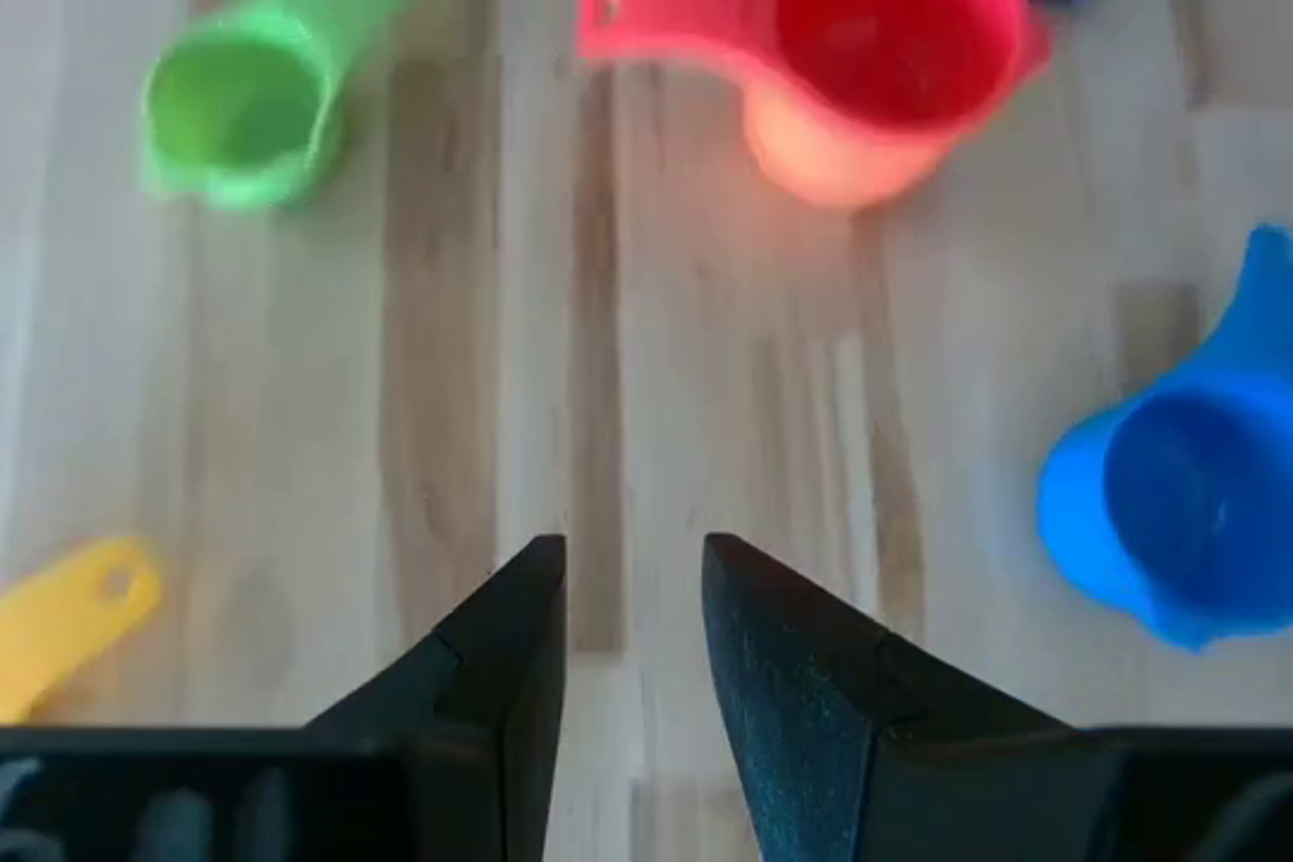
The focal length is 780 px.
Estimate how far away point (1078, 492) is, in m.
0.240
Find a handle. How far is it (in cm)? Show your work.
Location: (10, 647)
Edges: (20, 582), (69, 675)
Size in the image = √((69 - 20)² + (675 - 582)²) = 105 px
True size ≈ 3.4 cm
Depth = focal length × true size / size in the image = 780 × 3.4 / 105 = 25.3 cm
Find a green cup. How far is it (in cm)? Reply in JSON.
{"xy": [245, 85], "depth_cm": 28.5}
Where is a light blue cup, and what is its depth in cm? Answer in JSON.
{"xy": [1186, 480], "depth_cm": 26.3}
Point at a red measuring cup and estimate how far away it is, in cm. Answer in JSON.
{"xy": [872, 80], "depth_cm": 28.8}
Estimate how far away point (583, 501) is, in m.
0.275
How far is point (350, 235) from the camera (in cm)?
29.3
